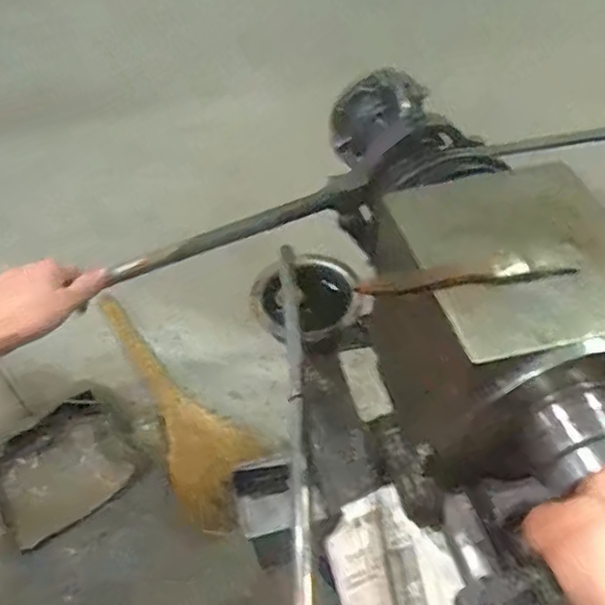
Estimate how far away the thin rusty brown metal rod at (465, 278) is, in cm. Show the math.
Opposite edges: (354, 289), (574, 268)
Actual span: about 15.3 cm
Span in the image = sqrt((574 - 354)^2 + (289 - 268)^2) = 221 px
Focal length: about 630 px
Depth = focal length * actual span / span in the image = 630 * 15.3 / 221 = 43.6 cm
